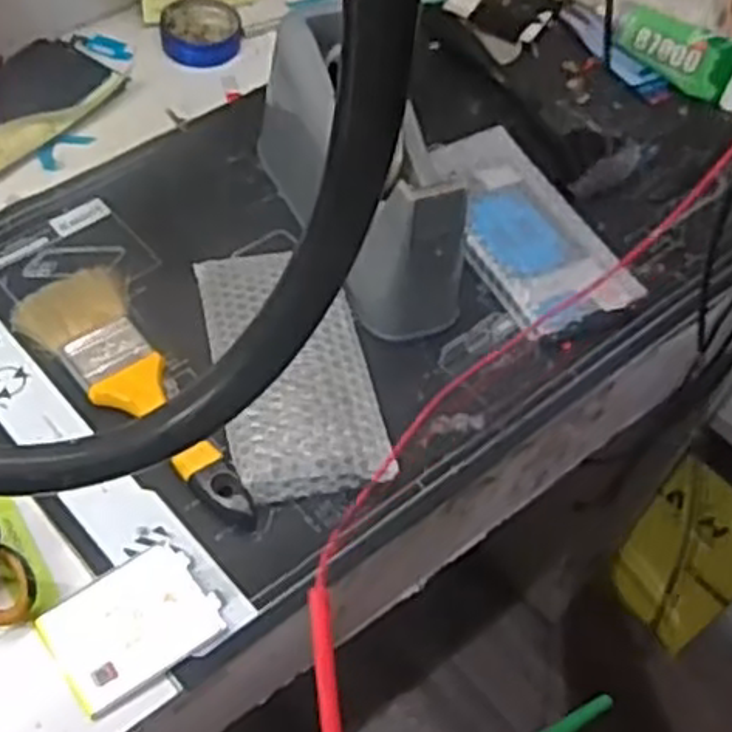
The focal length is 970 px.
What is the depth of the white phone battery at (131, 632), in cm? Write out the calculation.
Edges: (67, 685), (213, 592)
Physical size ≈ 8.7 cm
Size in the image = √((213 − 67)² + (685 − 592)²) = 173 px
Distance from the camera = focal length × physical size / size in the image = 970 × 8.7 / 173 = 48.8 cm
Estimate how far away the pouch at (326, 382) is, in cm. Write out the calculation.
Edges: (273, 253), (318, 497)
Physical size ≈ 14.3 cm
Size in the image = √((318 − 273)² + (497 − 253)²) = 248 px
Distance from the camera = focal length × physical size / size in the image = 970 × 14.3 / 248 = 55.9 cm
